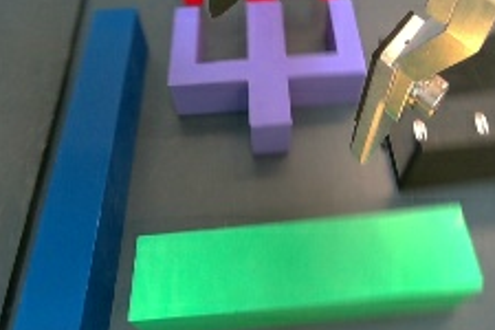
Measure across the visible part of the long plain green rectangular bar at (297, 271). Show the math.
True size ≈ 19.8 cm
Edges: (132, 289), (473, 253)
Apparent size = √((473 - 132)² + (289 - 253)²) = 343 px
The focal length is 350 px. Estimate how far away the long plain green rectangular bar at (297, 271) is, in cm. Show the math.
Depth = focal length · true size / apparent size = 350 · 19.8 / 343 = 20.2 cm
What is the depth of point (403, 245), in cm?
20.2
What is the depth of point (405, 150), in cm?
26.6
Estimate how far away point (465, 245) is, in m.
0.20
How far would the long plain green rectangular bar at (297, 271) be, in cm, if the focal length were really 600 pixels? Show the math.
Depth = focal length · true size / apparent size = 600 · 19.8 / 343 = 34.6 cm
